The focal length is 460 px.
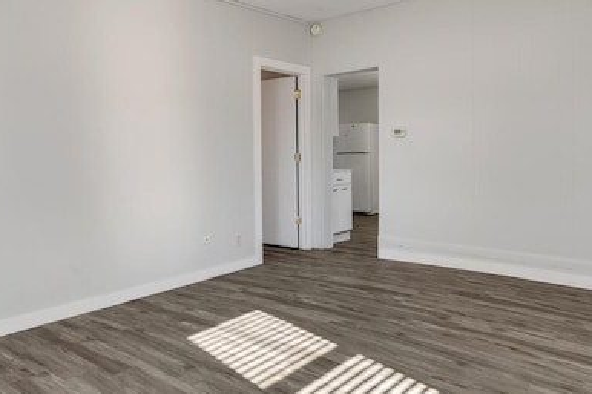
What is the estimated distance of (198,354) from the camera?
277 centimetres

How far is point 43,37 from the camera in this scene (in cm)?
315

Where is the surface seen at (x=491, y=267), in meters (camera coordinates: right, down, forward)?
(1.83, 0.64, 4.34)

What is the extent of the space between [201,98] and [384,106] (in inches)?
77.4

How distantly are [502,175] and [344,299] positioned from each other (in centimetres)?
188

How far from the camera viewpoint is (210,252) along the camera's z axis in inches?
175

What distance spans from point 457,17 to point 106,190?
355 centimetres

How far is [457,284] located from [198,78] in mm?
2967

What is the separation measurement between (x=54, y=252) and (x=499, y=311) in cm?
321

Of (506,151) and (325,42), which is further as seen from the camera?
(325,42)

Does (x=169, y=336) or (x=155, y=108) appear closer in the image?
(x=169, y=336)

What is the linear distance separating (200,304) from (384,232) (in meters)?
2.23

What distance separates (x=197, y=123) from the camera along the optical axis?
4.22 metres

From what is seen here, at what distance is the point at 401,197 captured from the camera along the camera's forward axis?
4.88 metres

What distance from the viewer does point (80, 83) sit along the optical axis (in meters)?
3.38

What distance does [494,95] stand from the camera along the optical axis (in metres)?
4.18

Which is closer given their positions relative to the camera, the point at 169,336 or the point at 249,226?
the point at 169,336

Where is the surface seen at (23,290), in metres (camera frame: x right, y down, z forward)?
(-1.84, 0.62, 3.20)

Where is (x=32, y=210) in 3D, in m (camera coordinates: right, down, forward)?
(-1.81, 0.08, 3.20)

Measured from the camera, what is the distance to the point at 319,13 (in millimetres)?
4901

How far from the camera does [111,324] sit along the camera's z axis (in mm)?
3282

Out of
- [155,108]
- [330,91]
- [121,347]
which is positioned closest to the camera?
[121,347]

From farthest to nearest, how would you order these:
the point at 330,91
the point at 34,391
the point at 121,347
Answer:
the point at 330,91, the point at 121,347, the point at 34,391
